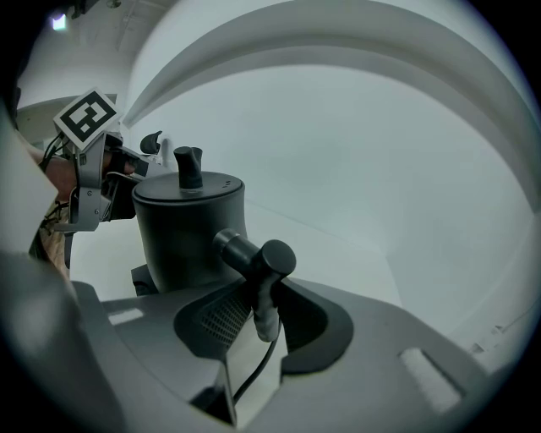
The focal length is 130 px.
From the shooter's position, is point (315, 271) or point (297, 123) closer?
point (315, 271)

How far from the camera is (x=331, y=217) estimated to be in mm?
404

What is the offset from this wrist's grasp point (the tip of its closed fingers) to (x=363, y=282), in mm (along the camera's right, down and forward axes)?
(238, 117, 144)

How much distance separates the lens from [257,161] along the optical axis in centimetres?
46.6

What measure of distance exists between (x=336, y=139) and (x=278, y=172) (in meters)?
0.216

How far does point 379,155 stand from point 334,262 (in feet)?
1.078

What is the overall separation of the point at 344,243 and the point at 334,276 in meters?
0.163

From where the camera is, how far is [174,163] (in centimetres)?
75.6

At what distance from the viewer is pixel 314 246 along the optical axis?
1.175 feet

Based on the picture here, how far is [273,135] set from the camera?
1.322 ft

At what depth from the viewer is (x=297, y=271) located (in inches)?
10.64

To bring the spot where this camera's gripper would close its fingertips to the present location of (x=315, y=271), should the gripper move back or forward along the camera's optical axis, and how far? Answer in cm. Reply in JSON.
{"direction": "forward", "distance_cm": 16.8}

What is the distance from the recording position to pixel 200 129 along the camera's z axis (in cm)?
54.7

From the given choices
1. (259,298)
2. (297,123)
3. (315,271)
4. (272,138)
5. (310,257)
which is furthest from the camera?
(272,138)

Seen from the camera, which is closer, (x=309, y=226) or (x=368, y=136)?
(x=368, y=136)

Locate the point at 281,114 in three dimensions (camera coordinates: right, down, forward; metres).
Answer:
(0.042, -0.333, 0.364)

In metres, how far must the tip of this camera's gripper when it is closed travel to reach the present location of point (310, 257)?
0.247

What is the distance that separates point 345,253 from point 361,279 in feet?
0.310

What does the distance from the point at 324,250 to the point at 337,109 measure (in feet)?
1.374

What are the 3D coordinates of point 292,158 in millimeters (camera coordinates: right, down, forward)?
(78, -185, 401)

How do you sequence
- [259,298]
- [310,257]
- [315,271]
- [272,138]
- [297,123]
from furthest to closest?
[272,138] → [297,123] → [310,257] → [315,271] → [259,298]

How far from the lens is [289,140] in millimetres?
385

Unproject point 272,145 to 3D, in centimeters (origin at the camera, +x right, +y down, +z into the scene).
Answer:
(1.1, -24.0, 41.7)

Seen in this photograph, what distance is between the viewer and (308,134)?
1.154 feet

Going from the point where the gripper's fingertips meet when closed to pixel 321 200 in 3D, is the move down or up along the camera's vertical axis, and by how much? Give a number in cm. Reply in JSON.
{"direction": "up", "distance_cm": 9.7}

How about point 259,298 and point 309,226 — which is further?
point 309,226

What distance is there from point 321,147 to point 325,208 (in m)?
0.195
